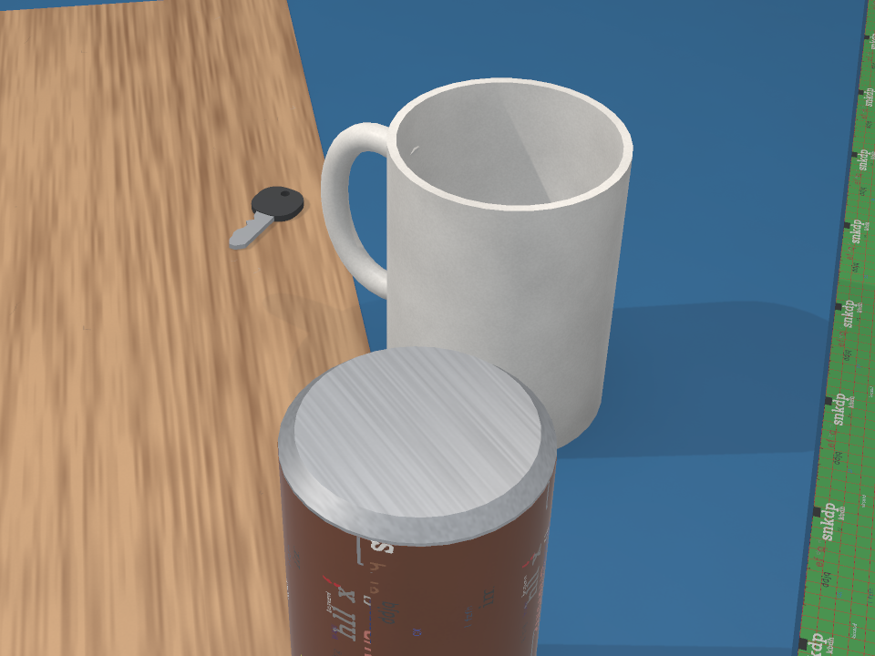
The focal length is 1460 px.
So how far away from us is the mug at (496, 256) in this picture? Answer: approx. 45.1 centimeters
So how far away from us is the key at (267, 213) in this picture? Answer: approx. 61.2 centimeters
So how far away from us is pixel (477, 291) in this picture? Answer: approx. 46.1 centimeters
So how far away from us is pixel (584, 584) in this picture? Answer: approx. 46.5 centimeters
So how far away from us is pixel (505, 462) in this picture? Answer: approx. 33.4 centimeters
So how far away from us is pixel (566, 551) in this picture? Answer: approx. 47.6 centimeters
